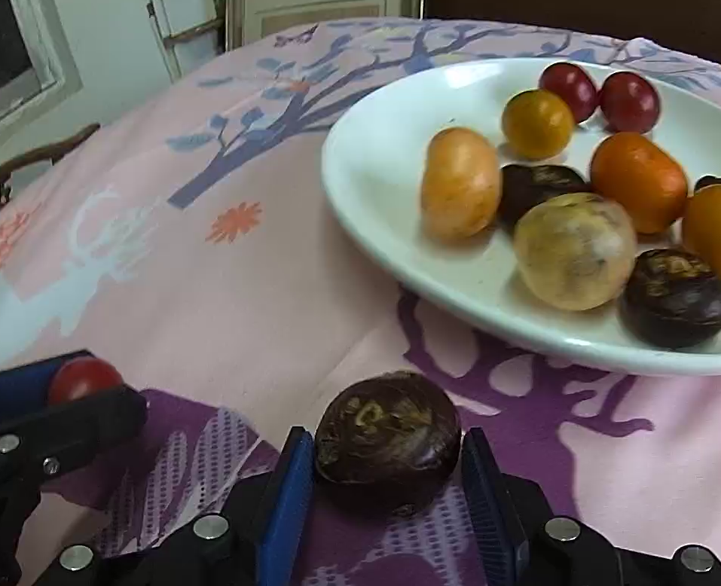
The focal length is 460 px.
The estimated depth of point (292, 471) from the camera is 9.9 cm.
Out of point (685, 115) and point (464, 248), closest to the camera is point (464, 248).
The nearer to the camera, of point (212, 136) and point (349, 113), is point (349, 113).
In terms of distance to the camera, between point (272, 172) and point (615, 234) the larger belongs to point (272, 172).
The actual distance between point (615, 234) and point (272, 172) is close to 20.1 cm.
